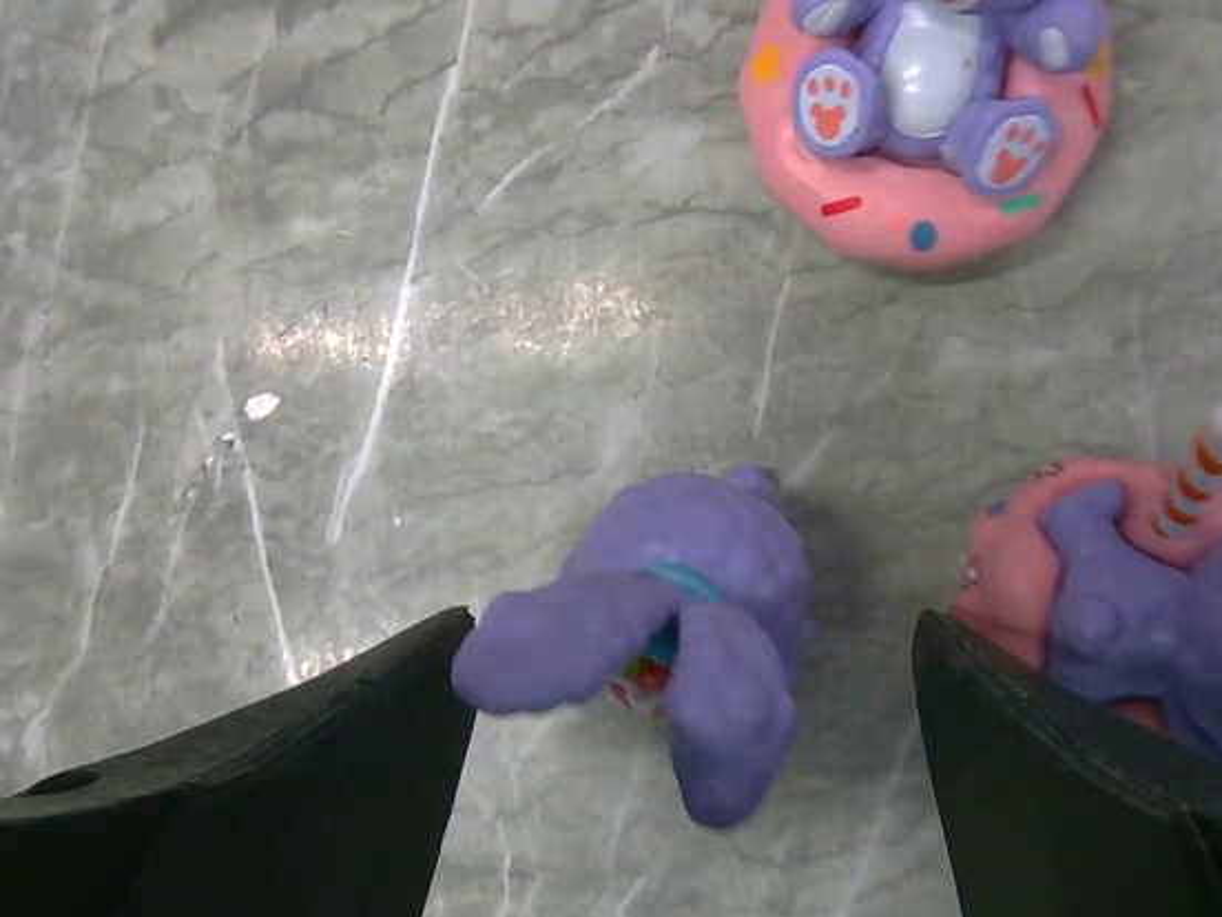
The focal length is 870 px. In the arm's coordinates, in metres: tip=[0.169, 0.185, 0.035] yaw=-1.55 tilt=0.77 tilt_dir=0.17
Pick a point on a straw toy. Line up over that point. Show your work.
Straw toy: at (1130, 610)
Spot straight below the gripper: (721, 602)
Gap right in the image ≈ 0.070 m
Gap up in the image ≈ 0.006 m
Image right, in the arm's axes = (cos(yaw), sin(yaw)) = (cos(-1.55), sin(-1.55)) = (0.021, -1.000)
Image up, in the arm's axes = (-sin(yaw), cos(yaw)) = (1.000, 0.021)
Move = gap right * image right + gap up * image up = 0.070 * (0.021, -1.000) + 0.006 * (1.000, 0.021) = (0.007, -0.070) m
Target = tip + move = (0.169, 0.185) + (0.007, -0.070) = (0.176, 0.115) m
Length of the move = sqrt(0.007^2 + (-0.070)^2) = 0.070 m
Lined up to begin with (within 0.02 m)? 0.070 >= 0.02, so no
